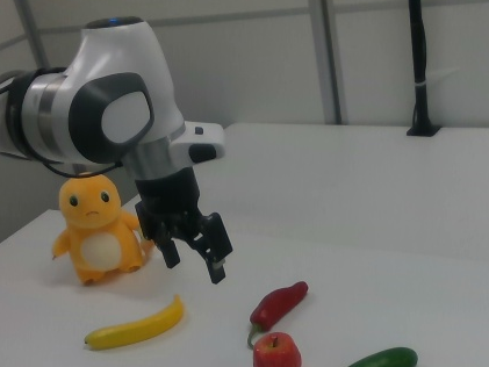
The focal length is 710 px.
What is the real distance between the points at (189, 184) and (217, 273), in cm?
12.6
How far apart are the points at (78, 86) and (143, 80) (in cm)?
8.3
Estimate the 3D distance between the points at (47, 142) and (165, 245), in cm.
27.1
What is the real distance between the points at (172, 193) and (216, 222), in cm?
6.6
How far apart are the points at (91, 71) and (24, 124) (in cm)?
9.3
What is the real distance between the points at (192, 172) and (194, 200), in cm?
3.5
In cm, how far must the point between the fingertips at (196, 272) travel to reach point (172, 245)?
5.4
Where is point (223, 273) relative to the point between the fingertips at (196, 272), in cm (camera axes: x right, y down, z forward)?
4.0, 0.2, -4.0
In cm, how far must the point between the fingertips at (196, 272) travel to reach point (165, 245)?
5.8
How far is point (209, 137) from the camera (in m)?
0.847
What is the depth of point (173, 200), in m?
0.875
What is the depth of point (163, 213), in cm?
88.4
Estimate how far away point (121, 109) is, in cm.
74.3
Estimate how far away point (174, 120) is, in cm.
83.4
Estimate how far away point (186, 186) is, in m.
0.878
